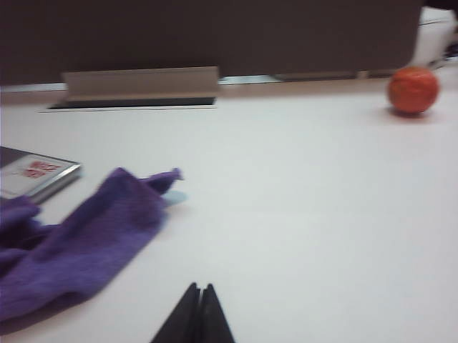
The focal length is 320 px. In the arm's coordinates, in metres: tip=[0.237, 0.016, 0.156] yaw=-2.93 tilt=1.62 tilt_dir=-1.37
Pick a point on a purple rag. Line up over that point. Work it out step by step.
Purple rag: at (72, 244)
Where the gripper would land: below the picture
Offset right in the picture ≈ -0.150 m
Offset up in the picture ≈ 0.164 m
Picture right, in the arm's axes = (cos(yaw), sin(yaw)) = (cos(-2.93), sin(-2.93)) = (-0.978, -0.210)
Picture up, in the arm's axes = (-sin(yaw), cos(yaw)) = (0.210, -0.978)
Move = offset right × picture right + offset up × picture up = -0.150 × (-0.978, -0.210) + 0.164 × (0.210, -0.978) = (0.181, -0.129) m
Target = tip + move = (0.237, 0.016) + (0.181, -0.129) = (0.418, -0.113) m
Length of the move = √(0.181² + (-0.129)²) = 0.222 m
Lined up already (within 0.02 m)? 0.222 ≥ 0.02, so no
